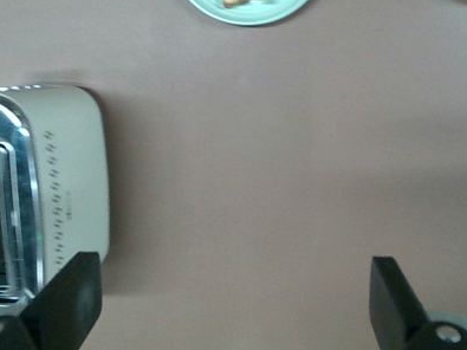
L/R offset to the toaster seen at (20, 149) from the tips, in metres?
left: 0.223 metres
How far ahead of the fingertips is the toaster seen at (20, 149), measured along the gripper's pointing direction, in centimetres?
about 27.0 centimetres
